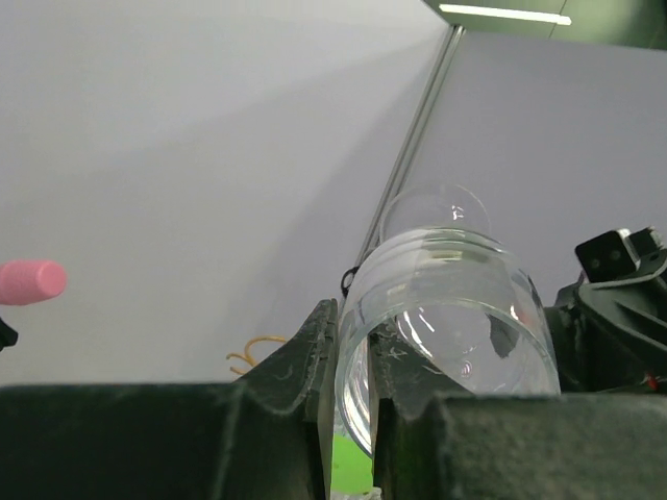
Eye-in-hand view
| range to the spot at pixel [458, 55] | 103 cm |
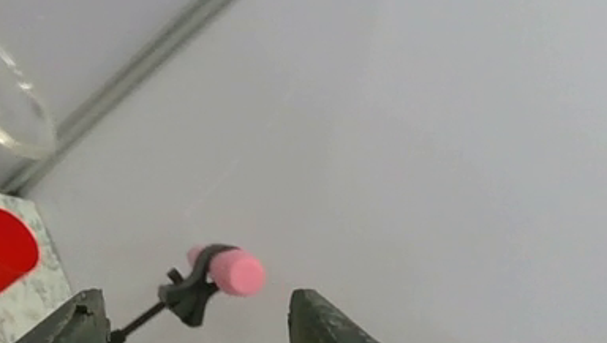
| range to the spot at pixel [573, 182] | 78 cm |
